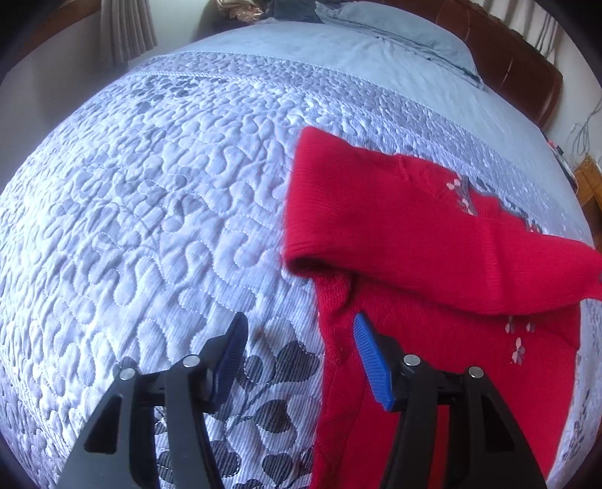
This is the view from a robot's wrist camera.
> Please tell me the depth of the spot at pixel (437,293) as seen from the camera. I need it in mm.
Approx. 150 mm
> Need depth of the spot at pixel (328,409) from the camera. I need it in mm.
Approx. 112 mm
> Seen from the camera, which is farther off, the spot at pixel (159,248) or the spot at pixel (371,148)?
The spot at pixel (371,148)
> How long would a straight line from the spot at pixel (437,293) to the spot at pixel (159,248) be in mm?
Approx. 206 mm
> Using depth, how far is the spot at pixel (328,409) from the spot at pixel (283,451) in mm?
Approx. 38 mm
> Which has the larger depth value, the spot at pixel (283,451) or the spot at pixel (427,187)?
The spot at pixel (427,187)
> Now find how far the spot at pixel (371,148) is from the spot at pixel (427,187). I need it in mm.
Approx. 78 mm
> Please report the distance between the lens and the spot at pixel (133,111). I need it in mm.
Approx. 216 mm
